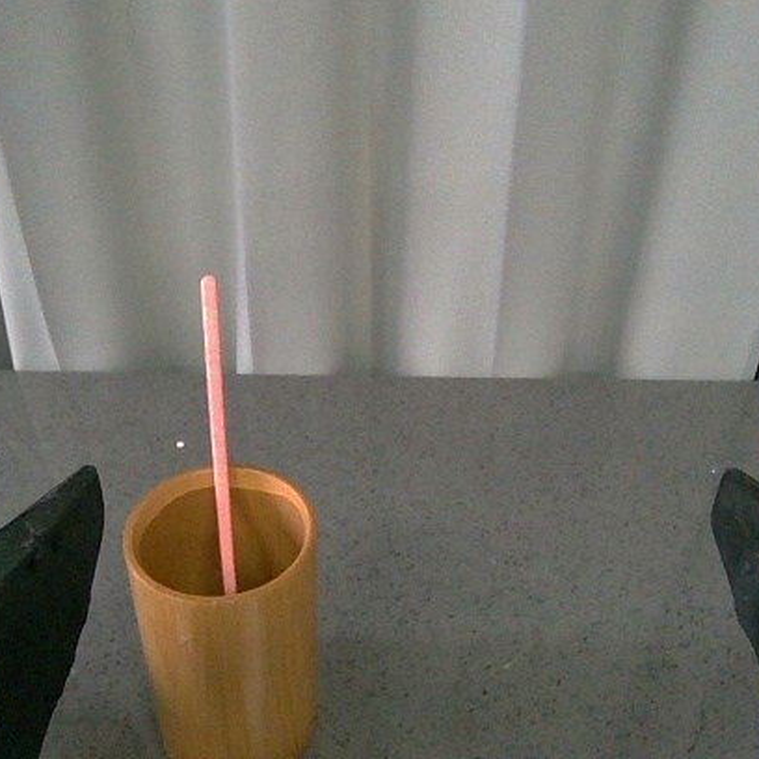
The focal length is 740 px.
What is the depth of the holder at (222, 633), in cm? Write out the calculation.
True size ≈ 7.4 cm
Edge pixels: (136, 614), (314, 611)
Size in the image = √((314 - 136)² + (614 - 611)²) = 178 px
Distance from the camera = focal length · true size / size in the image = 740 · 7.4 / 178 = 30.8 cm
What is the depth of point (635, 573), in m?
0.452
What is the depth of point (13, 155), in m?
0.538
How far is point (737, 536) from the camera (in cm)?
9.5
